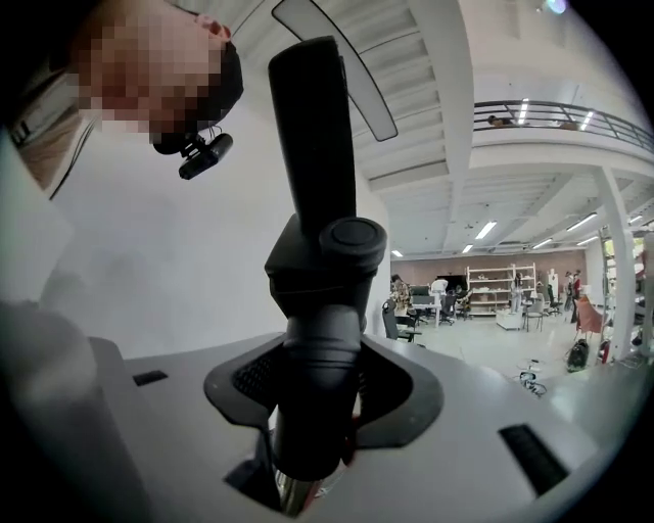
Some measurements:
Q: From the camera's point of view, is the surface at x=447, y=320 more than 7 m away? Return JSON.
A: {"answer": false}
Q: Estimate depth: the surface at x=375, y=288. I need it in metres. Return JSON.
A: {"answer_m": 2.13}
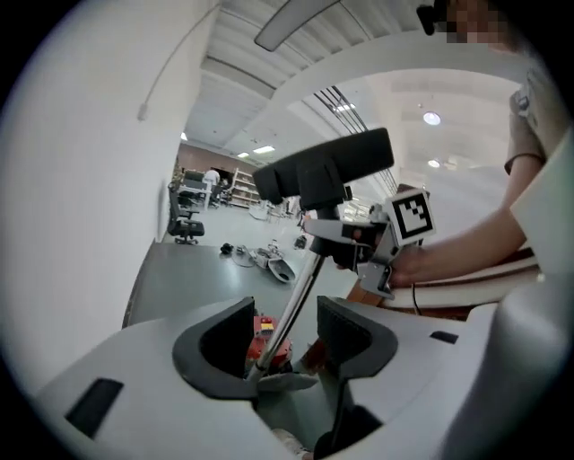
Q: From the camera's point of view, is the surface at x=314, y=336 more than 0.59 m away? Return JSON.
A: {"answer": true}
Q: Estimate depth: the surface at x=209, y=223. I need it in metres. Return JSON.
A: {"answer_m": 3.58}
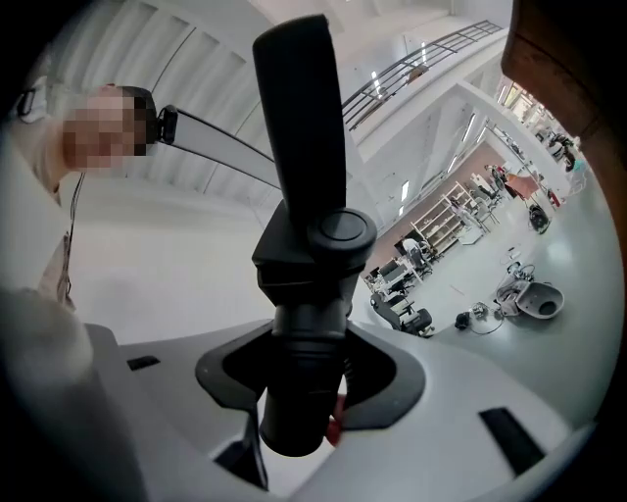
Q: From the camera's point of view, is the surface at x=399, y=269 more than 2.1 m away? Return JSON.
A: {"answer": true}
Q: Estimate depth: the surface at x=240, y=270. I need it in metres. Return JSON.
A: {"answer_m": 1.03}
